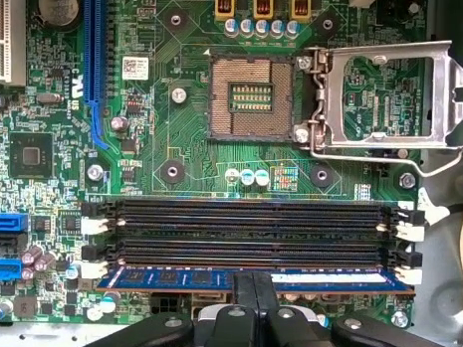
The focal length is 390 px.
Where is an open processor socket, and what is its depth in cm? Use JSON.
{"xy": [250, 96], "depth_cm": 19.6}
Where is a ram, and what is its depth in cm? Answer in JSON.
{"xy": [173, 276], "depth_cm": 18.4}
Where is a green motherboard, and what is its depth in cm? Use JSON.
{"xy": [173, 148], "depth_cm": 19.8}
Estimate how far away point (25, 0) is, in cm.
19.4
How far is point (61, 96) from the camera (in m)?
0.197
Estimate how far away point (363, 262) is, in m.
0.196
